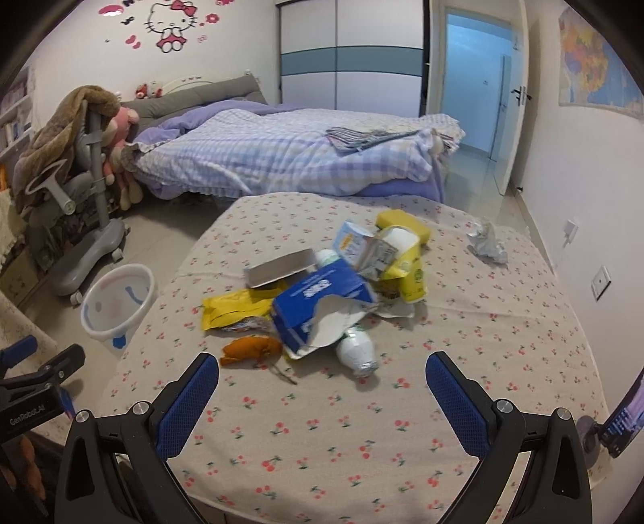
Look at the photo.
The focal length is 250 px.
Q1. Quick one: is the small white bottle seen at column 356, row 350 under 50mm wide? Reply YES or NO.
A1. YES

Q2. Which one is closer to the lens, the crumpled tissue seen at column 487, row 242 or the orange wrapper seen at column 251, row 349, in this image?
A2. the orange wrapper

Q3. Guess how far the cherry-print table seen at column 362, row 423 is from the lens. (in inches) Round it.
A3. 8in

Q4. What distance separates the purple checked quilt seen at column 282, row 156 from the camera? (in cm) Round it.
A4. 62cm

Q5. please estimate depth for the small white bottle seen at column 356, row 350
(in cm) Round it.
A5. 23cm

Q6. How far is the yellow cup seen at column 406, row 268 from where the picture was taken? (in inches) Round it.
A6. 10in

